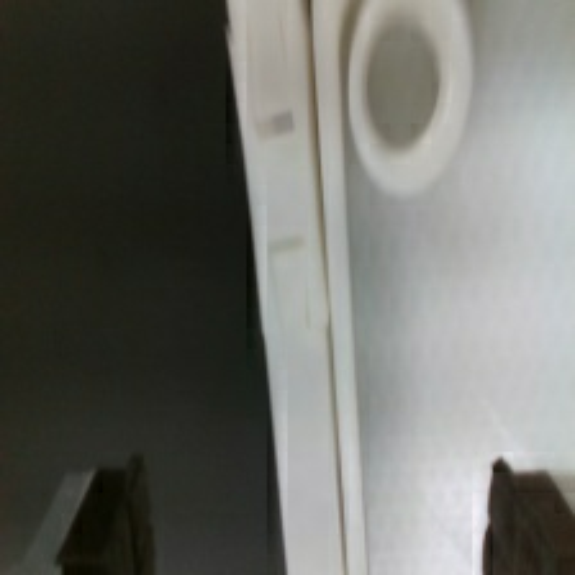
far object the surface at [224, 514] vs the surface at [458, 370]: the surface at [224, 514]
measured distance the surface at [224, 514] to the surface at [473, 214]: 13 centimetres
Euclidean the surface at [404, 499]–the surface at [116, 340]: 13 centimetres
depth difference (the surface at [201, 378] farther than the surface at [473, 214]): 3 centimetres
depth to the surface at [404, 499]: 16 centimetres
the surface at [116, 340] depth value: 18 centimetres
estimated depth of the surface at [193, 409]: 18 centimetres
